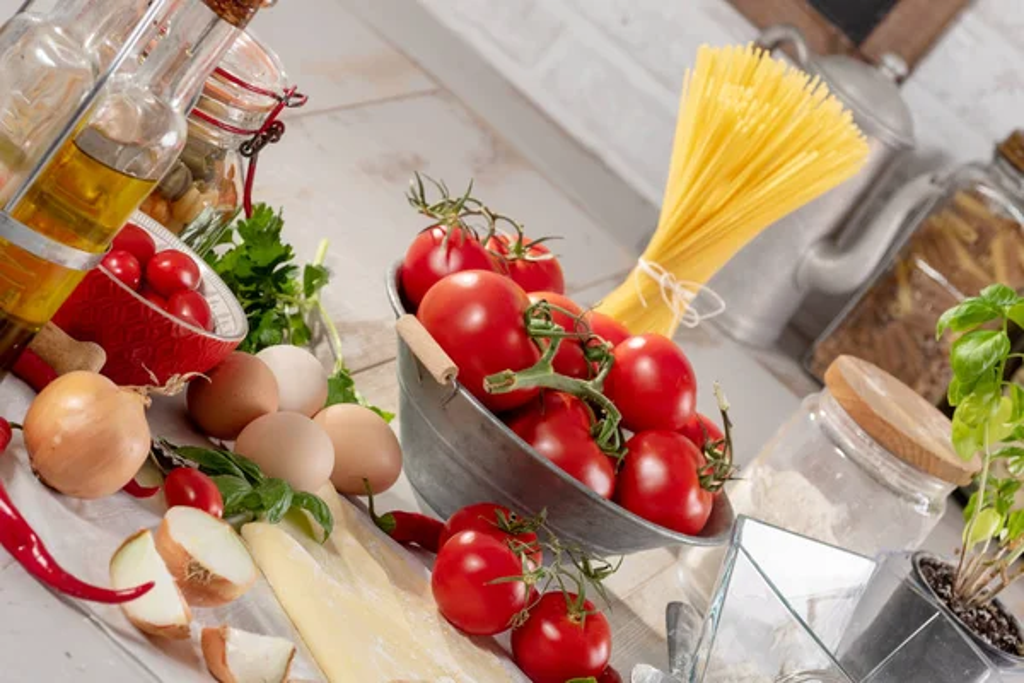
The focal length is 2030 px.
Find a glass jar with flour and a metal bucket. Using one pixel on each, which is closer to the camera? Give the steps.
Glass jar with flour: pixel (850, 468), depth ~ 139.5 cm
Metal bucket: pixel (511, 467), depth ~ 118.7 cm
Depths: 118.7 < 139.5
Closer: metal bucket
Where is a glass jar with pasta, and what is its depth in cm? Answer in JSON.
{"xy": [221, 145], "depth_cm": 120.7}
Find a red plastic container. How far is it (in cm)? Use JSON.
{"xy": [149, 323], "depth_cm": 110.7}
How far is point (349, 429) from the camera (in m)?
1.23
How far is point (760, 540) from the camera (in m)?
1.23
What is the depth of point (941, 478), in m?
1.38
